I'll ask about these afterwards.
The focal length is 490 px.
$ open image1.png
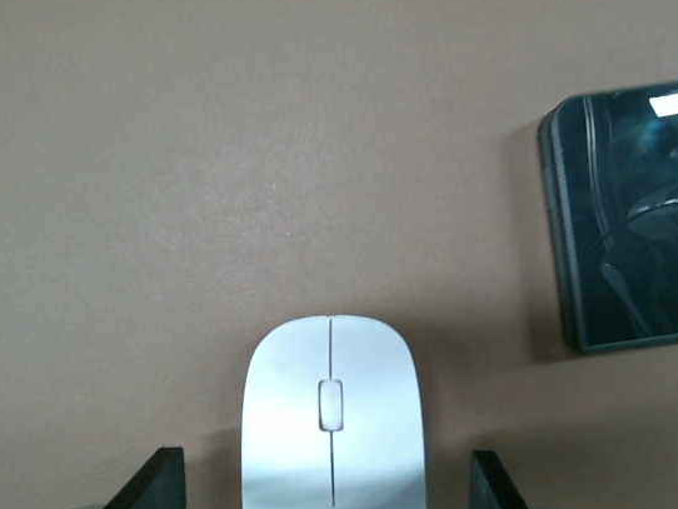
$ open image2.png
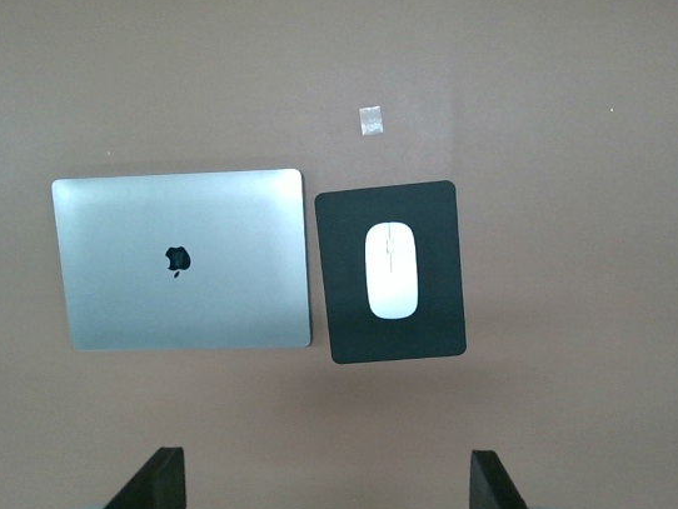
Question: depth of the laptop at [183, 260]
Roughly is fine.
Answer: 584 millimetres.

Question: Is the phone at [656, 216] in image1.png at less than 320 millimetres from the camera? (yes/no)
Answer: Yes.

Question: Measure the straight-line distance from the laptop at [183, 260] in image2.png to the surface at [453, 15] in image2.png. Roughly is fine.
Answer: 414 millimetres.

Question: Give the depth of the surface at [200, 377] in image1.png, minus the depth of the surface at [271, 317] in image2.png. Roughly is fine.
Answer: -404 millimetres.

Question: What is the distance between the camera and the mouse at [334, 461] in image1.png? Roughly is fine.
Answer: 138 millimetres.

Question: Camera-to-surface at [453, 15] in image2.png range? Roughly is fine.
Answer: 538 millimetres.

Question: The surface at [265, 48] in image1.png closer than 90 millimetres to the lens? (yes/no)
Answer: No.

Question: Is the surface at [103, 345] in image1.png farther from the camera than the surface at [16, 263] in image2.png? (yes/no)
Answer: No.

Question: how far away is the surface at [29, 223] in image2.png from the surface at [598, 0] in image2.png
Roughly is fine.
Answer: 709 millimetres.

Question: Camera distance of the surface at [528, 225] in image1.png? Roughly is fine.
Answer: 172 millimetres.

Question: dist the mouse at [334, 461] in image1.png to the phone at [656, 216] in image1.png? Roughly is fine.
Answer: 129 millimetres.

